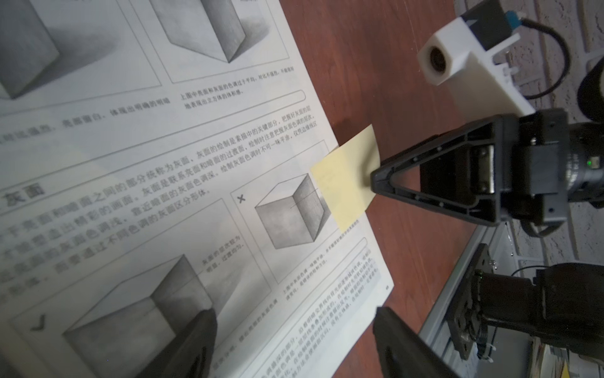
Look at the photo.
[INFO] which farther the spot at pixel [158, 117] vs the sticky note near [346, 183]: The sticky note near [346, 183].
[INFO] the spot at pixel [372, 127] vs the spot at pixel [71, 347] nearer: The spot at pixel [71, 347].
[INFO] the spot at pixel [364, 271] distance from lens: 18 cm.
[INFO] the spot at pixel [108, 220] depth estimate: 8 cm.
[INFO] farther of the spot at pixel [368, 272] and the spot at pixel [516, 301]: The spot at pixel [516, 301].
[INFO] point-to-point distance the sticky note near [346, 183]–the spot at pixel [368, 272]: 7 cm.
